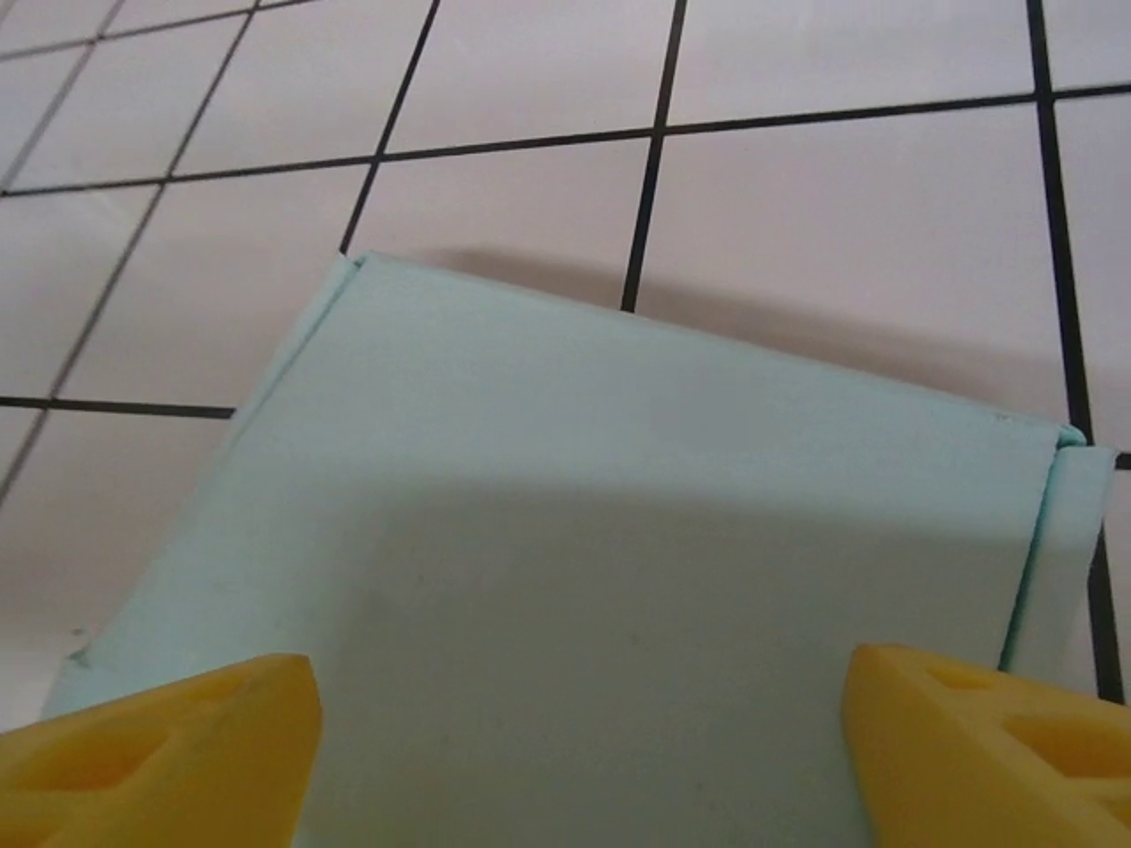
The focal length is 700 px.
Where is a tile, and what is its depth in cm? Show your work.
Position in the image: (870, 246)
Edge pixels: (641, 296), (1049, 262)
Size in the image = √((1049 - 641)² + (296 - 262)²) = 409 px
Physical size ≈ 9.5 cm
Distance from the camera = focal length · physical size / size in the image = 700 · 9.5 / 409 = 16.3 cm
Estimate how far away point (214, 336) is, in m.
0.228
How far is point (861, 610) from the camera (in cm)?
10.4
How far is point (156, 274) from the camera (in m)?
0.252
